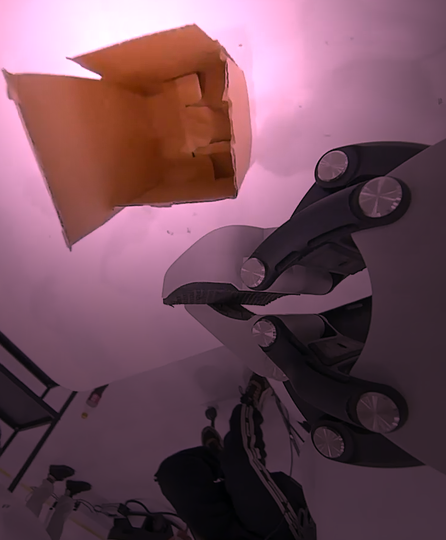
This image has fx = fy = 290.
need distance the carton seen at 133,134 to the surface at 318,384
21.8 centimeters
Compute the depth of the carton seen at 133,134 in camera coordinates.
22.3 centimeters
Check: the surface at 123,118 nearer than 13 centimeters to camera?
nope
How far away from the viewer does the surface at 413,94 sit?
24.1 centimeters
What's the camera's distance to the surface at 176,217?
31.2 centimeters
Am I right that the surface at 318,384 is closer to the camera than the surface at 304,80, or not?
yep
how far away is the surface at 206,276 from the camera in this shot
9.3 centimeters
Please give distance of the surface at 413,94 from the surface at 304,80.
8.1 centimeters
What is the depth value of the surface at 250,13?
22.7 centimeters
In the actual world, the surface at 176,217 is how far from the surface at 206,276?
22.9 centimeters
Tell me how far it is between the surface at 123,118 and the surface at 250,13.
12.4 centimeters
